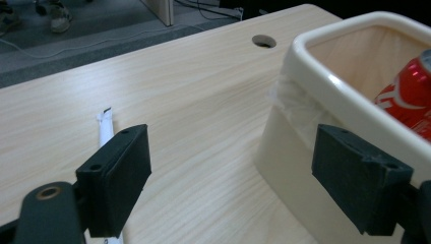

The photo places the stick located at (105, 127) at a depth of 0.265 m.
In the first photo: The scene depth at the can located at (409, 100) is 0.153 m.
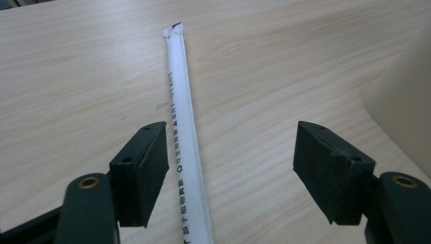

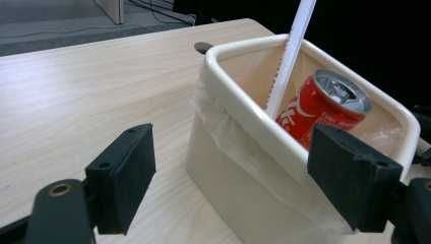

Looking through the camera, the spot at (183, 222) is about 0.231 m away.
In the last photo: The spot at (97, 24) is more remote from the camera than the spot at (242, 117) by 1.401 m.
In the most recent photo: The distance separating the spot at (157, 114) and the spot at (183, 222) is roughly 0.153 m.
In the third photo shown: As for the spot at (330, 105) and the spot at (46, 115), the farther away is the spot at (46, 115).
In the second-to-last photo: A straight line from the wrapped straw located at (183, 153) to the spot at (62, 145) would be 0.094 m long.
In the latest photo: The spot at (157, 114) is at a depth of 0.316 m.
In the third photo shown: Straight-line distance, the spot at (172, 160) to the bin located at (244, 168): 0.130 m.
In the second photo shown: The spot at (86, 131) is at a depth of 0.173 m.
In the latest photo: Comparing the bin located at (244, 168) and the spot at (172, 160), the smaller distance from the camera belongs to the bin located at (244, 168).
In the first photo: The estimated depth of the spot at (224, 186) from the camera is 0.243 m.
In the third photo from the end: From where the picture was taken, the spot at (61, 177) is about 0.232 m away.
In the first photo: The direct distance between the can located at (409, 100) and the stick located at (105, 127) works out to 0.291 m.
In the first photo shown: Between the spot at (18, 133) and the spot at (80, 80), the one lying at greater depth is the spot at (80, 80).
